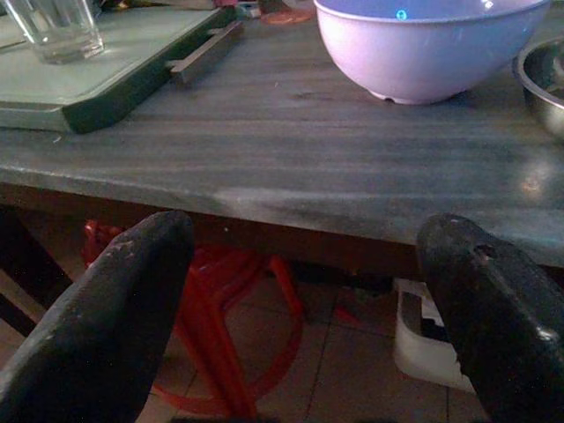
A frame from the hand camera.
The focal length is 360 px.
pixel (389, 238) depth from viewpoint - 179 mm
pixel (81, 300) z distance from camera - 60 mm
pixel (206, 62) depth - 340 mm
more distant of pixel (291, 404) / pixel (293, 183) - pixel (291, 404)
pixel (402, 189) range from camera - 185 mm
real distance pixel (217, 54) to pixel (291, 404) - 719 mm
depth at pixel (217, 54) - 358 mm
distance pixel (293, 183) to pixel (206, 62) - 207 mm
